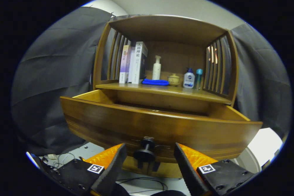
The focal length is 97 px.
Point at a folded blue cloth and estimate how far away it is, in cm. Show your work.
Location: (154, 82)
Endpoints: (142, 81), (168, 83)
Size in the image = sqrt((168 - 142)**2 + (83 - 81)**2) = 26 px
True size ~ 13.4 cm
Depth = focal length * true size / size in the image = 97 * 13.4 / 26 = 50.0 cm
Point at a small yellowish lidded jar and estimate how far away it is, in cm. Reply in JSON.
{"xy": [174, 79], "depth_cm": 52.2}
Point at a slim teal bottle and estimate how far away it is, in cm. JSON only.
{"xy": [199, 78], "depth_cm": 49.6}
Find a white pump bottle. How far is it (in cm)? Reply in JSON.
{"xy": [156, 67], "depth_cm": 50.5}
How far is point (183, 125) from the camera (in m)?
0.13
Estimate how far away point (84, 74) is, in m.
0.72
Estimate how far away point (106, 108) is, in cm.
14.7
